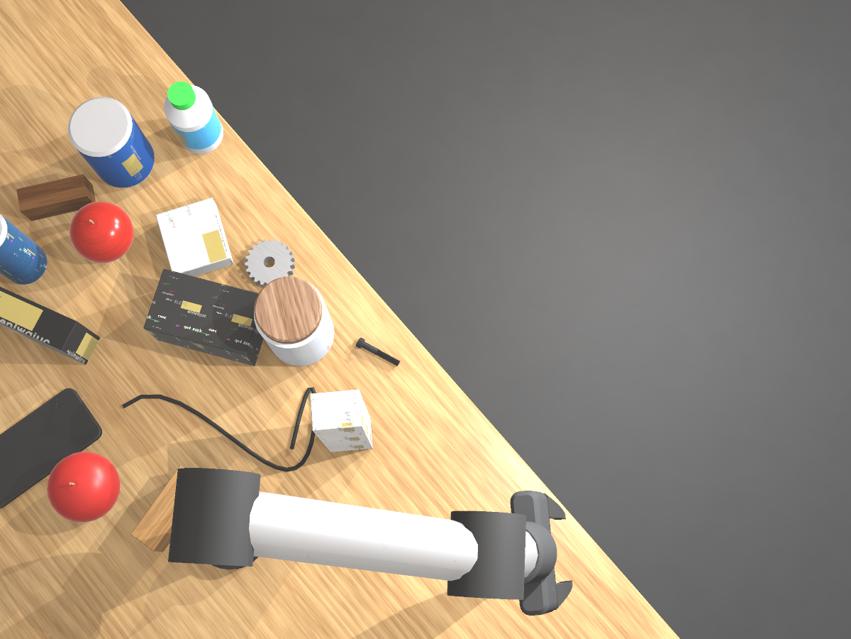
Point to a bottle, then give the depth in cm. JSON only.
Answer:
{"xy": [193, 118], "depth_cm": 124.7}

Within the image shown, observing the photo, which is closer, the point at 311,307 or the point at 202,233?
the point at 311,307

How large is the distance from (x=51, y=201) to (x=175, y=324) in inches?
9.11

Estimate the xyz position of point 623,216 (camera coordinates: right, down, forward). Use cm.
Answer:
(38.7, -20.0, 208.0)

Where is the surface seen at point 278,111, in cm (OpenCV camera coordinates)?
(-29.5, -41.5, 213.5)

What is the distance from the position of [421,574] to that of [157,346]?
1.992 feet

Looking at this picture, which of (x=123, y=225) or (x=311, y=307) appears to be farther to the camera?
(x=123, y=225)

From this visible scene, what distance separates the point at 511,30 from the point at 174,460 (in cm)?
128.4

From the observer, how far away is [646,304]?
2040mm

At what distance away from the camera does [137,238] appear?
4.289 feet

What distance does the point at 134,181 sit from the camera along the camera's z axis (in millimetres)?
1308

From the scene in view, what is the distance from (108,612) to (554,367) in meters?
1.036

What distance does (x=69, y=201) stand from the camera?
1.285 meters

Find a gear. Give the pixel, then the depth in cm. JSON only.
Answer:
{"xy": [265, 255], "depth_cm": 128.5}

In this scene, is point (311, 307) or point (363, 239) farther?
point (363, 239)

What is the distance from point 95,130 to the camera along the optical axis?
1222mm

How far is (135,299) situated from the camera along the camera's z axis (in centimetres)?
129.0

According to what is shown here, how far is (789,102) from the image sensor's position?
213.3 cm

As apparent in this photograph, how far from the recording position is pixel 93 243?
124.2cm
